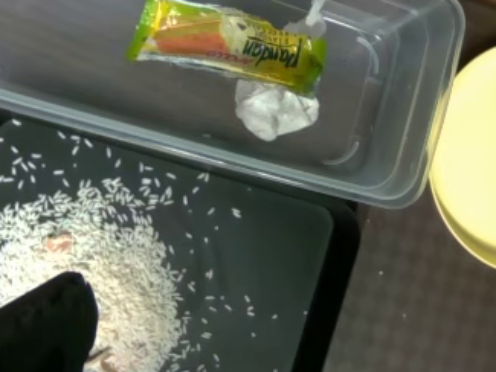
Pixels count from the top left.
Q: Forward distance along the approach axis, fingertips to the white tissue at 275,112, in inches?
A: Roughly 9.4 in
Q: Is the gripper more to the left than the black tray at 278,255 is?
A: No
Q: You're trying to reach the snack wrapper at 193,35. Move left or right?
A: Left
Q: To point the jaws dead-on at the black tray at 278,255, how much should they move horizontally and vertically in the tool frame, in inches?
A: Left 0.8 in, then down 7.2 in
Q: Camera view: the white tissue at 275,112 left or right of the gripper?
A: Left
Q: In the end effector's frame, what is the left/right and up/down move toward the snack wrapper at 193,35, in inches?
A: Left 3.1 in, then down 0.9 in
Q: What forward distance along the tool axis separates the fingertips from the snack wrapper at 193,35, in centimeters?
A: Roughly 25.8 cm
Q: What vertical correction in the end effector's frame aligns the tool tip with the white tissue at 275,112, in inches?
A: Down 2.9 in
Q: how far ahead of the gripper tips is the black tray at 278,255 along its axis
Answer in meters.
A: Roughly 0.220 m
